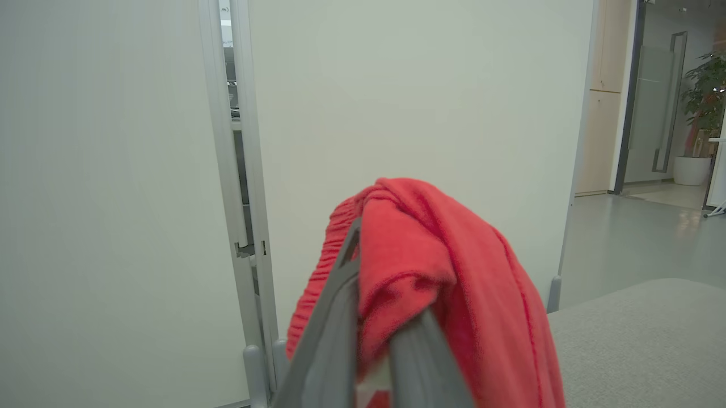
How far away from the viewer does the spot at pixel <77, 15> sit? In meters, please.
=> Roughly 0.451 meters.
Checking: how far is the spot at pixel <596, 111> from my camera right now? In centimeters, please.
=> Roughly 305.2 centimeters.
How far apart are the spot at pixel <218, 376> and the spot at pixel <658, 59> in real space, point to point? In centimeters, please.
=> Roughly 518.9 centimeters.
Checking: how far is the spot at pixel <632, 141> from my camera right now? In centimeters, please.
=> Roughly 334.0 centimeters.
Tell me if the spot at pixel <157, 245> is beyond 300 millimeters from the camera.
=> Yes.
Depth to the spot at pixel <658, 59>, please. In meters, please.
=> Roughly 3.188 meters.
